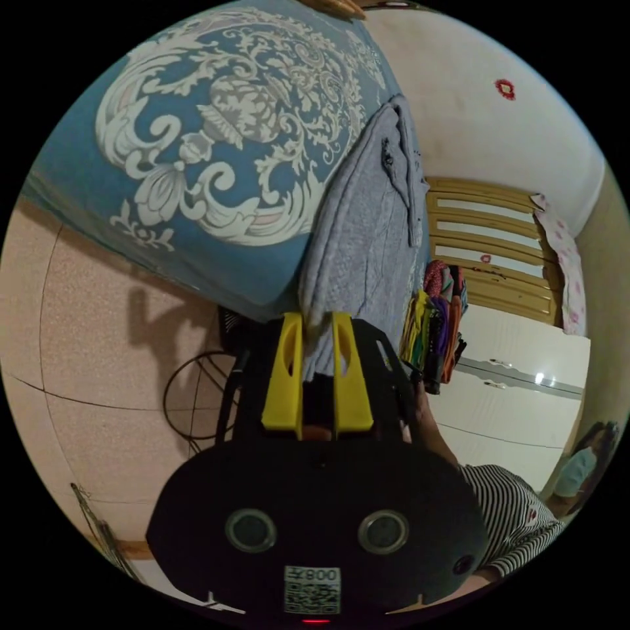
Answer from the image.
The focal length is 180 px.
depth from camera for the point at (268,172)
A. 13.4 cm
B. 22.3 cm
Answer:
A. 13.4 cm
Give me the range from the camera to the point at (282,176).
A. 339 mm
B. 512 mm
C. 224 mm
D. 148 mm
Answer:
D. 148 mm
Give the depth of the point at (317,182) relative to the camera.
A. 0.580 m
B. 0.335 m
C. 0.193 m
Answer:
C. 0.193 m
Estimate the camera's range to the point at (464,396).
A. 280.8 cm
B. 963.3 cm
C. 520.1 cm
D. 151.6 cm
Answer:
D. 151.6 cm
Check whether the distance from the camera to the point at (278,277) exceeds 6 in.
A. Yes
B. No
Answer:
A. Yes
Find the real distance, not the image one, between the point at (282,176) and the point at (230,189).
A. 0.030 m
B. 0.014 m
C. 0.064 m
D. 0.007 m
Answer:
C. 0.064 m
